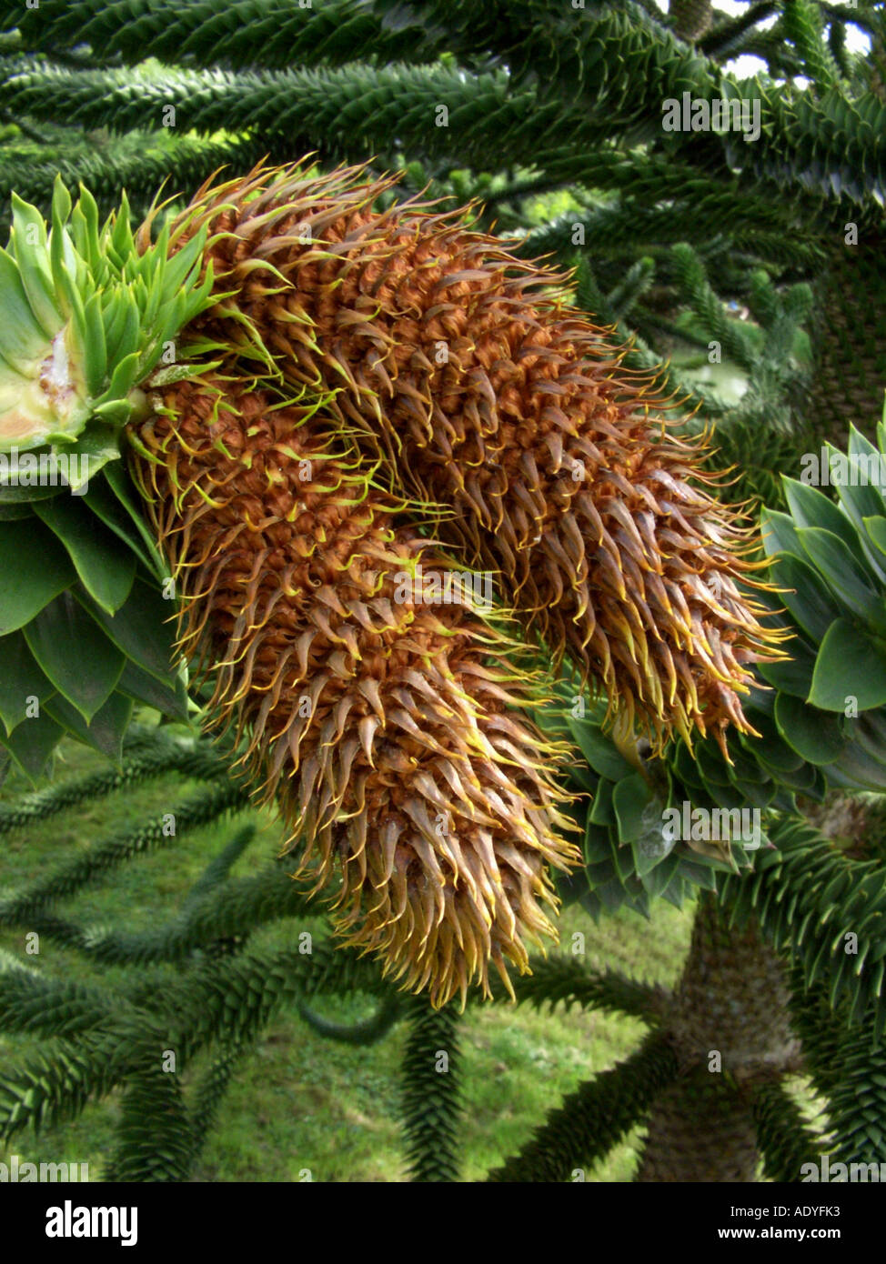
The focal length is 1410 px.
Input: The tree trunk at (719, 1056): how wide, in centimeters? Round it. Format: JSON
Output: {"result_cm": 16}
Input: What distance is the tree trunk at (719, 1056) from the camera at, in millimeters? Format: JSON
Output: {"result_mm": 1818}
